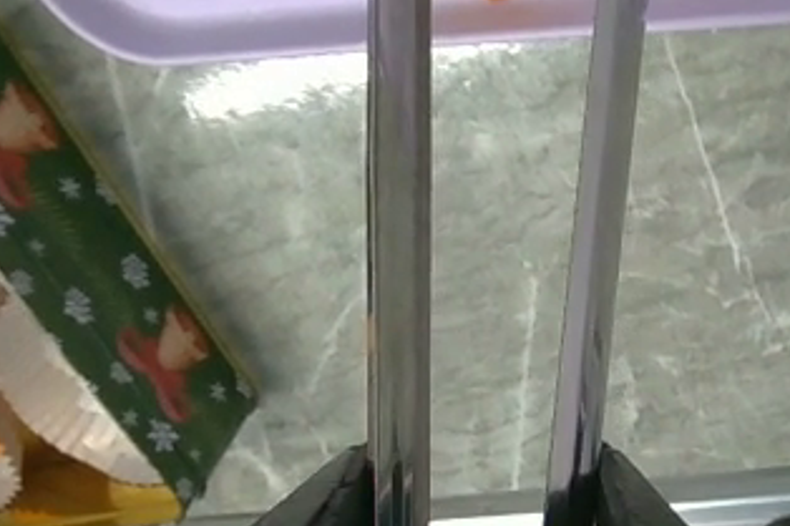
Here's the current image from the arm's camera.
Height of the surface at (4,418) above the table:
2.4 cm
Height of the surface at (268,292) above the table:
0.0 cm
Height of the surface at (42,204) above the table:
2.8 cm
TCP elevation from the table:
13.9 cm
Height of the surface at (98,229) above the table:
1.6 cm
